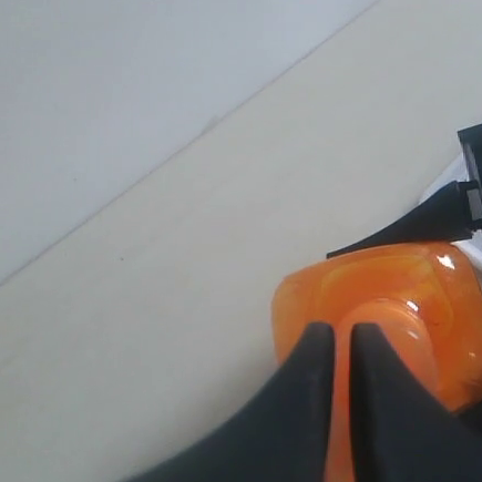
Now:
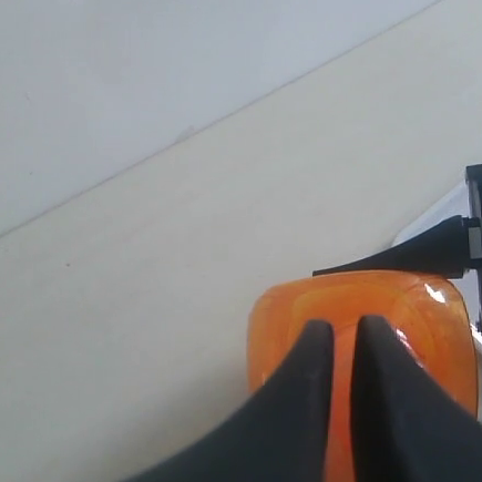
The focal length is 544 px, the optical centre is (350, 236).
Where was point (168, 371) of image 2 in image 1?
[223, 355]
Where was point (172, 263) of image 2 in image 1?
[212, 255]
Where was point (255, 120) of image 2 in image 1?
[270, 104]
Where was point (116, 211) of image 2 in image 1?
[154, 213]
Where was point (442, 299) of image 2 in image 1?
[451, 265]
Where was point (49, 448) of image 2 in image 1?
[128, 437]
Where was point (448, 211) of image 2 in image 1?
hidden
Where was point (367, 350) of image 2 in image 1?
on the gripper
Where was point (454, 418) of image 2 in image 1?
on the gripper
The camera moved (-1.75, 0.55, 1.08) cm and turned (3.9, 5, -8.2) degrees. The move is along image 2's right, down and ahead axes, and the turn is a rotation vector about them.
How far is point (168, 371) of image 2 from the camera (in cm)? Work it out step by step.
Same point in image 1: (223, 355)
Lens distortion: small
Without the rotation = (223, 355) rotated by (-3.9, -5, 8.2) degrees = (150, 374)
Shift in x = 150 - 168 = -18 px
Pixels from centre = 150 - 350 = -200 px
Depth = (focal length * move right - pixels from centre * move ahead) / shift = (544 * (-1.75) - (-200) * 1.08) / (-18) = (-952 - (-216)) / (-18) = -736 / (-18) = 40.9 cm
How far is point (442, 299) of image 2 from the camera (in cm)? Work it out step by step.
Same point in image 1: (451, 265)
Lens distortion: small
Without the rotation = (451, 265) rotated by (-3.9, -5, 8.2) degrees = (395, 312)
Shift in x = 395 - 442 = -47 px
Pixels from centre = 395 - 350 = 45 px
Depth = (focal length * move right - pixels from centre * move ahead) / shift = (544 * (-1.75) - 45 * 1.08) / (-47) = (-952 - 48.6) / (-47) = -1000.6 / (-47) = 21.3 cm
